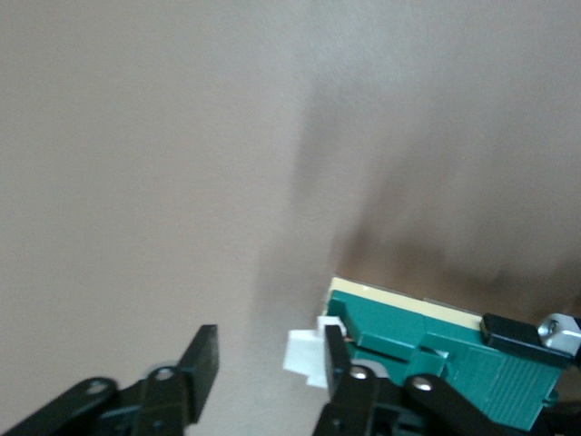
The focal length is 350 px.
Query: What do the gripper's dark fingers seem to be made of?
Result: Black metal or plastic
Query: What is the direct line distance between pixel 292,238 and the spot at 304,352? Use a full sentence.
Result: The vector from pixel 292,238 to the spot at 304,352 has a length of 2.6 inches.
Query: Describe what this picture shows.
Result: Two black gripper fingers reach in from the bottom edge, the right one beside a teal, ribbed object with a cream strip and a white piece, against a plain greyish-beige surface with soft shadows.
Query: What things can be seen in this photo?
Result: Black gripper fingers with screws, a teal object with cream and white parts, a silver-coloured fastener, and a plain pale surface.
